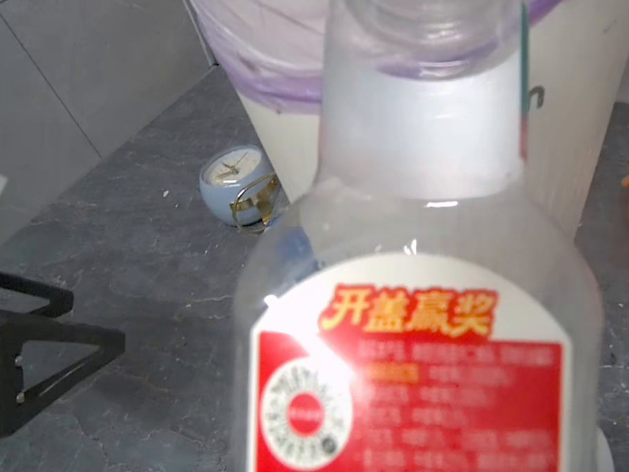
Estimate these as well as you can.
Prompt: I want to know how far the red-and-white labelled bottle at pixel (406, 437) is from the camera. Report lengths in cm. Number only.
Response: 5.6

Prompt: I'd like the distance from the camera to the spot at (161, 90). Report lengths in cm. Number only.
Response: 89.4

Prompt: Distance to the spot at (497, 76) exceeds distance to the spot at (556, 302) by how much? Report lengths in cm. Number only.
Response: 2.5

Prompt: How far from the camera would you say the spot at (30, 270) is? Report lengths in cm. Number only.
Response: 62.0

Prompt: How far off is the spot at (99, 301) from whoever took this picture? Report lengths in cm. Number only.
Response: 55.2

